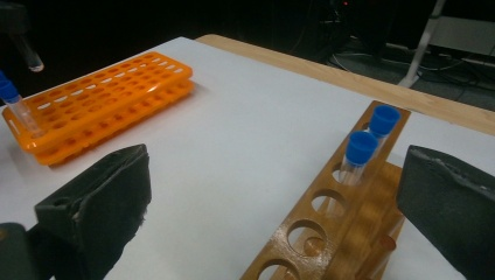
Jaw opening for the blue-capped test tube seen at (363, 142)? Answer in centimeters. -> about 1.3 centimeters
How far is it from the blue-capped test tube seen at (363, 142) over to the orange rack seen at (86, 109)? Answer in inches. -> about 13.4 inches
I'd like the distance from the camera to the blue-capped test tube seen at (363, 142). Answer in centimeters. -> about 14.9 centimeters
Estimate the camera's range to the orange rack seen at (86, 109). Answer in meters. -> about 0.336 meters
